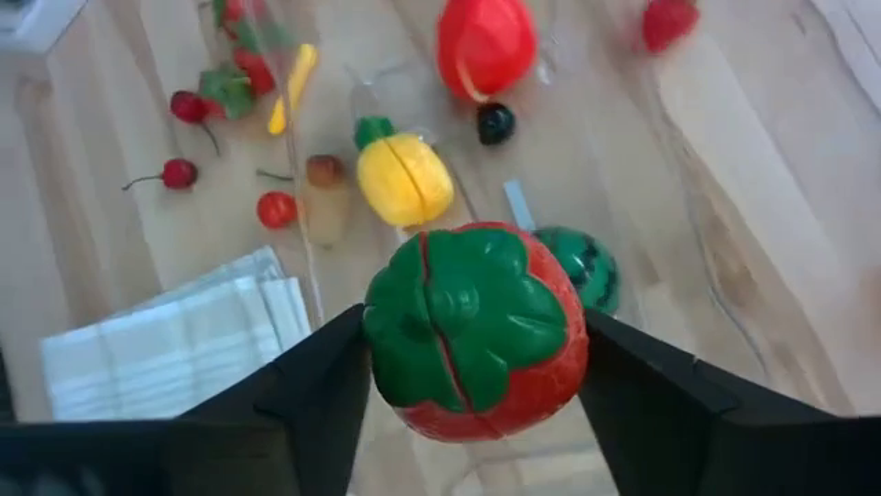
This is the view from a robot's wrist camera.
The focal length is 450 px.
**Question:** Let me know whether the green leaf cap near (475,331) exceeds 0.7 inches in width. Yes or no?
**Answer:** yes

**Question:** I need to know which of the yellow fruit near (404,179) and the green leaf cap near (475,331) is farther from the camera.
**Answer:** the yellow fruit

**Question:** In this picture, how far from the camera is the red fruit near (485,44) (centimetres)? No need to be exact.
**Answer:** about 24 centimetres

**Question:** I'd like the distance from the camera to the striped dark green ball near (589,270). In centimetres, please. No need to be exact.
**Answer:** about 22 centimetres

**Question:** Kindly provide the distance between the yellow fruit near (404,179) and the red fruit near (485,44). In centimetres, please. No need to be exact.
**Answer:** about 8 centimetres

